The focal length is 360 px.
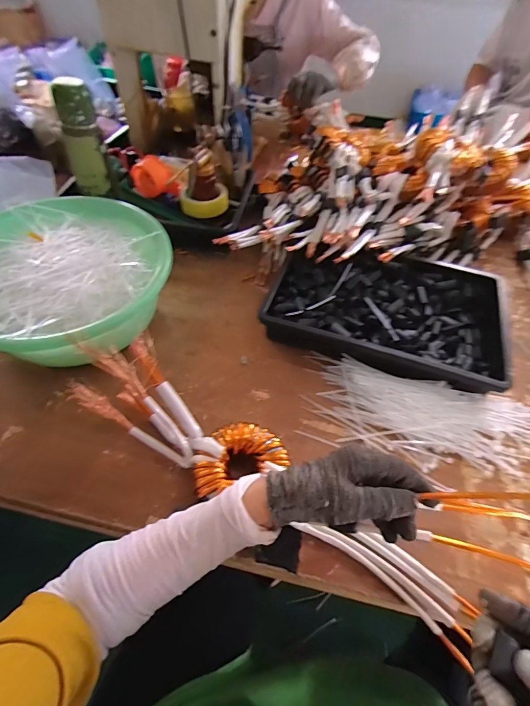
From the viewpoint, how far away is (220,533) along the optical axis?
1.031 ft

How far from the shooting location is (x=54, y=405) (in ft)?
1.704

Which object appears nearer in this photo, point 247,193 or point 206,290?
point 206,290

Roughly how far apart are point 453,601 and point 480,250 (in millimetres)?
647

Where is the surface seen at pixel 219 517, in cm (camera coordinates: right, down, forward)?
(-4.0, 14.4, 31.4)

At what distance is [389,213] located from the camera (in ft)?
2.239

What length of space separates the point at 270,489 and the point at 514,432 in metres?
0.401

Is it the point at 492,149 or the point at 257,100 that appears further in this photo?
the point at 257,100

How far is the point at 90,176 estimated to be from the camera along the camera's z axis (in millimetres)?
654

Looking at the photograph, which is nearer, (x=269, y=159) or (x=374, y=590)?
(x=374, y=590)

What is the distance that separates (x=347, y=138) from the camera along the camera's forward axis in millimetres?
726

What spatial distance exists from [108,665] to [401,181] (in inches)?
41.90

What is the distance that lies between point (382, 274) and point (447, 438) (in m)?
0.306

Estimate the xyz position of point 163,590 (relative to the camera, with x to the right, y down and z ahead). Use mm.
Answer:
(-93, 217, 326)

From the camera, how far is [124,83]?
79.1 centimetres

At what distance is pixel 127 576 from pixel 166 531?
0.045 meters

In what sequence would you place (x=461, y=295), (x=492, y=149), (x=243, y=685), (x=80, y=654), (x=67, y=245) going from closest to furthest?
1. (x=80, y=654)
2. (x=243, y=685)
3. (x=67, y=245)
4. (x=461, y=295)
5. (x=492, y=149)

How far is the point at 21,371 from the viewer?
53.5cm

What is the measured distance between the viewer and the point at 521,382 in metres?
0.571

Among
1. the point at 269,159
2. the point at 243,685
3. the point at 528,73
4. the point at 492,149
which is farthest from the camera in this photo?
the point at 528,73

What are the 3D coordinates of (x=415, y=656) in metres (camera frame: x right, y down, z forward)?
(0.279, 0.563, 0.662)

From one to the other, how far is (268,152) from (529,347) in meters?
0.796

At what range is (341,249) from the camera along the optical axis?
2.047ft
